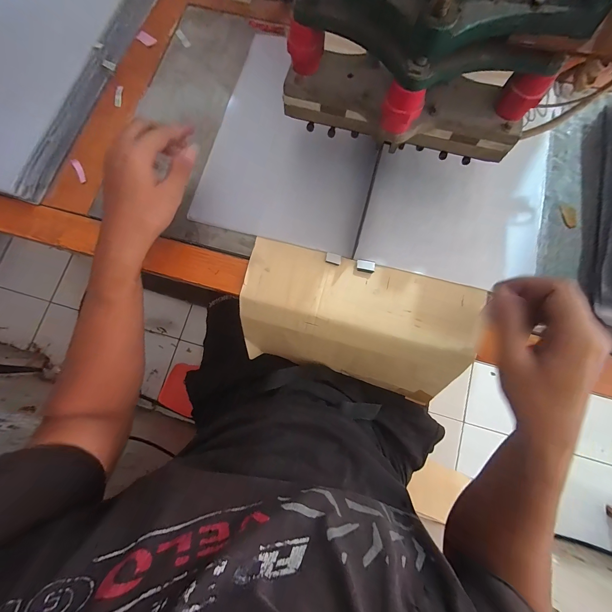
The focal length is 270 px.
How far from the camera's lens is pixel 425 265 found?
351mm

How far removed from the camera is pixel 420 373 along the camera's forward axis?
38.6cm

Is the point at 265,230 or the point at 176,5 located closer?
the point at 265,230

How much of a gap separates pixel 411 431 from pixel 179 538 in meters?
0.357

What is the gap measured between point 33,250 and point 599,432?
2.613 m

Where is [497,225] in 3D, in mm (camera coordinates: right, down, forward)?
(259, -108, 369)

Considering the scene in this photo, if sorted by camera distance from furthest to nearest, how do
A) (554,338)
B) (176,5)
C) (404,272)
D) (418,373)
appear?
(176,5), (418,373), (404,272), (554,338)

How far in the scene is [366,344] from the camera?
0.365 meters

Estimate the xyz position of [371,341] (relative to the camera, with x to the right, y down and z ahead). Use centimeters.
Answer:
(8.5, 4.6, 35.7)

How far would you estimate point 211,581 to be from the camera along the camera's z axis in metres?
0.170

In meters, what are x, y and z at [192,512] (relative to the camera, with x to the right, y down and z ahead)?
(-0.092, 0.166, 0.220)

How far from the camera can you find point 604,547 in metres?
1.044

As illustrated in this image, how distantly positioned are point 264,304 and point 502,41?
1.114ft

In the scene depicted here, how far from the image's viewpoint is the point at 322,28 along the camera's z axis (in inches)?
10.50

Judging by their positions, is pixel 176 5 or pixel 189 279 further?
pixel 176 5

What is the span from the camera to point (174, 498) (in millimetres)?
229

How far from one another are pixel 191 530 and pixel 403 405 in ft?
1.103

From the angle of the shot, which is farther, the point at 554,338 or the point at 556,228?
the point at 556,228

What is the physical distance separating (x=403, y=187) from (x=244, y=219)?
22.5 centimetres

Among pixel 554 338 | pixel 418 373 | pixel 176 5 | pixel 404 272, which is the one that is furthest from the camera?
pixel 176 5

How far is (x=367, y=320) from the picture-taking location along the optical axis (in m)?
0.344

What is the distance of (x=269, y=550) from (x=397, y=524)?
15.5 centimetres

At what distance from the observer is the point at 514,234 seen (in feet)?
1.199
